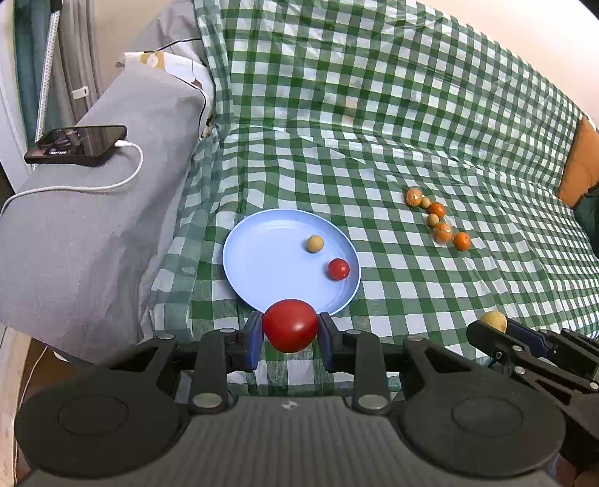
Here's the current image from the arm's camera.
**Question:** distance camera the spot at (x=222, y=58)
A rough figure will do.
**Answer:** Approximately 53 cm.

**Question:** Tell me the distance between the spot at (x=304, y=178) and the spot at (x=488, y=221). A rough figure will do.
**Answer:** ~48 cm

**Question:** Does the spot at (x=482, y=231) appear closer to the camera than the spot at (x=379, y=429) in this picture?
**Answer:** No

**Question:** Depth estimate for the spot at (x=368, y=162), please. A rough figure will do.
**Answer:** Roughly 64 cm from the viewpoint.

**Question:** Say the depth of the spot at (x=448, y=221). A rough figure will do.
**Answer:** Approximately 56 cm.

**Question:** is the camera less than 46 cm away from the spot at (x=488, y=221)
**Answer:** No

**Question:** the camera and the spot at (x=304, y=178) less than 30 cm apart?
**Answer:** No

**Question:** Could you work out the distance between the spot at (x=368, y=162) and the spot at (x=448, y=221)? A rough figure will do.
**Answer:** Straight line: 24 cm.

